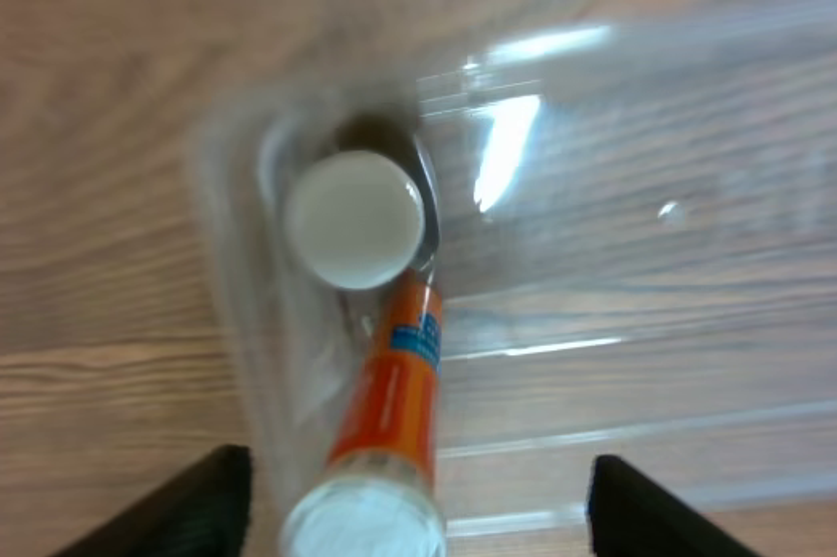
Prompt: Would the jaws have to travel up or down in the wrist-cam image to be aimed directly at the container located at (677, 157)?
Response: Up.

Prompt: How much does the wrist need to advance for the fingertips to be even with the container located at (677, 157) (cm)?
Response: 15.1 centimetres.

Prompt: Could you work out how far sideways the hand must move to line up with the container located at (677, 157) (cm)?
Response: 11.0 centimetres right.

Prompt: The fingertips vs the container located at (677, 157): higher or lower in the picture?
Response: Lower.

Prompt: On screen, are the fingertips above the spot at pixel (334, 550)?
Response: Yes.

